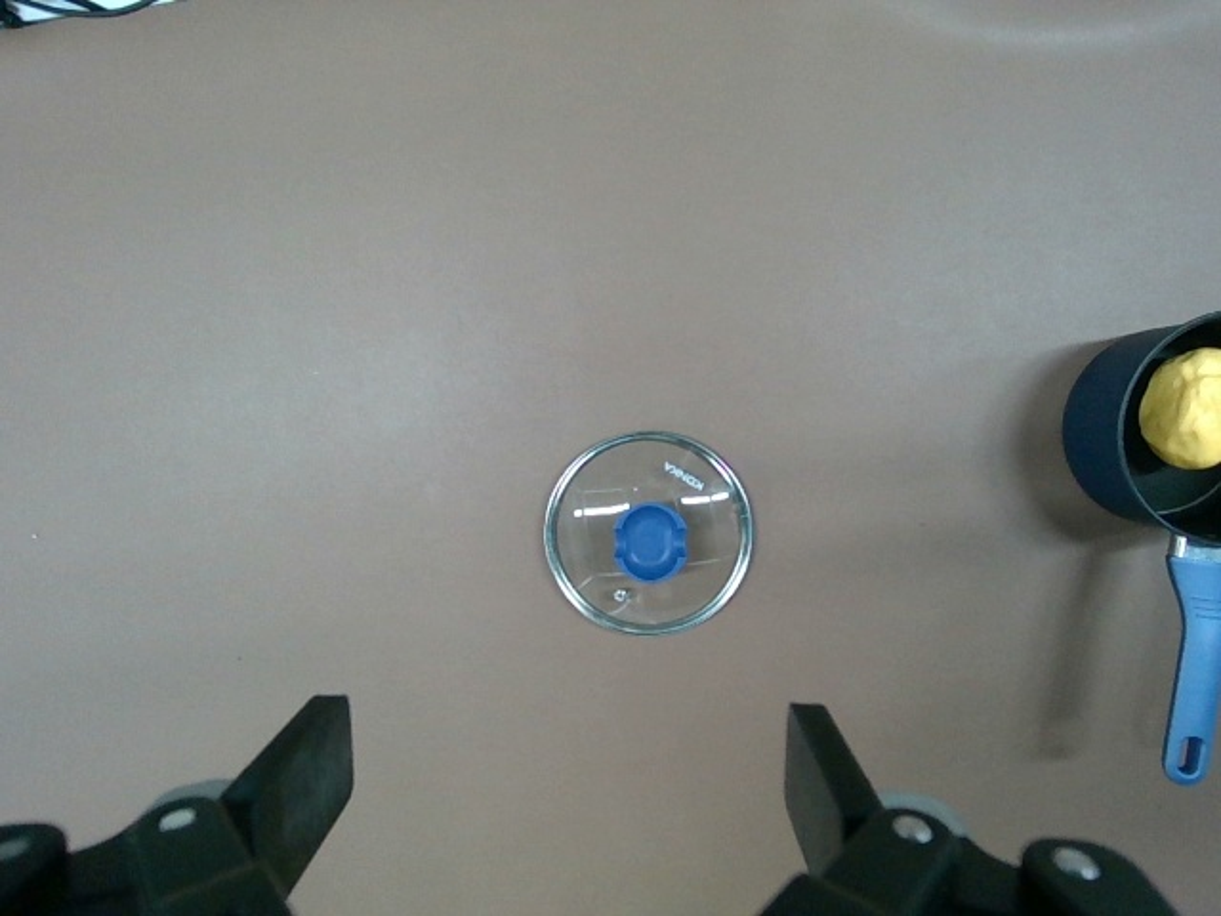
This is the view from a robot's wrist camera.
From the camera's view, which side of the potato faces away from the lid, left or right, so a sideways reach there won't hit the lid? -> right
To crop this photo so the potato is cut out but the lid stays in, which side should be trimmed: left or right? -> right
